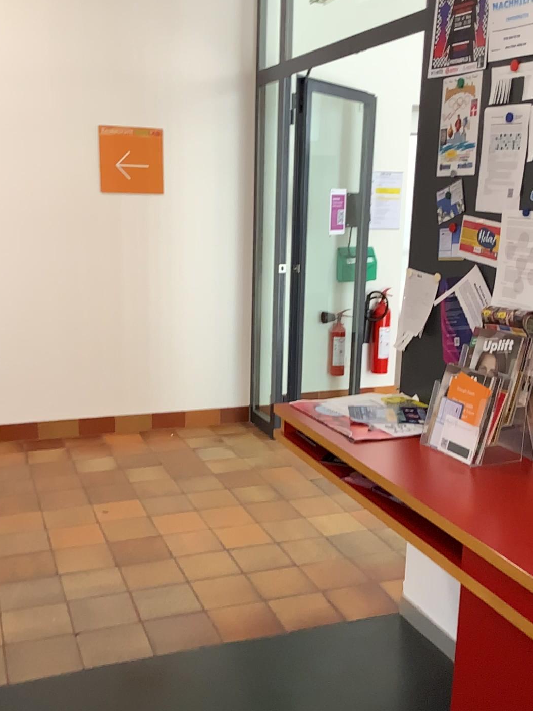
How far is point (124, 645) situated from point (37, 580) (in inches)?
25.1

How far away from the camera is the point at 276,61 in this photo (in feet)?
16.4

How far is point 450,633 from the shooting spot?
284 cm

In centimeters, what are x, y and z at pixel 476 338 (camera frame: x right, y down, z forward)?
(61, -5, 232)

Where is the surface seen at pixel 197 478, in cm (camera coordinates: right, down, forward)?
(-40, 70, 456)

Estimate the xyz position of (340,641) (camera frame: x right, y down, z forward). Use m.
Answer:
(0.27, 1.05, 2.91)

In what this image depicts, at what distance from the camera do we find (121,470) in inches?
183

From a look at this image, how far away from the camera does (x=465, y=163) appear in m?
2.53

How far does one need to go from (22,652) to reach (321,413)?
4.39 ft

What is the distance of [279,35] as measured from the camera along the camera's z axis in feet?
16.2

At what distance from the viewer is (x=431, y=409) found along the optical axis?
2.49 metres

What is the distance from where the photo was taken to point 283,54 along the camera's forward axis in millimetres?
4881

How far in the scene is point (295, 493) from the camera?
4.37 metres

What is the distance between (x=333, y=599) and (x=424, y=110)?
74.5 inches

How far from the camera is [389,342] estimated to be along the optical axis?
304 cm

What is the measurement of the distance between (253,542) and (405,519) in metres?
1.83
